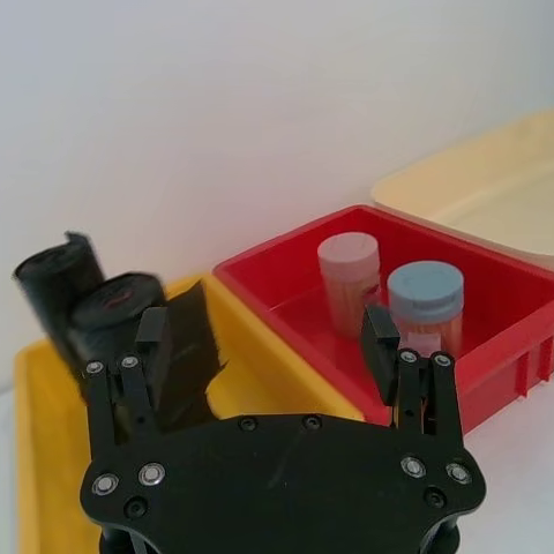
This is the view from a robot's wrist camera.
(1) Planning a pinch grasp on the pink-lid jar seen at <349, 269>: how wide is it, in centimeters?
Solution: Maybe 4.5 centimeters.
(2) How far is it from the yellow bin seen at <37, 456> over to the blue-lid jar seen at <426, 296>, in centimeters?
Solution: About 26.6 centimeters.
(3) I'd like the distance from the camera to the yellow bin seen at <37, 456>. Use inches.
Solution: Depth: 11.0 inches.
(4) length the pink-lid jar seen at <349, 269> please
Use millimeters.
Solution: That's around 90 millimeters.
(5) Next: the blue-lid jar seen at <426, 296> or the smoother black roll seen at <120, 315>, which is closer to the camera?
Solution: It looks like the smoother black roll is nearer.
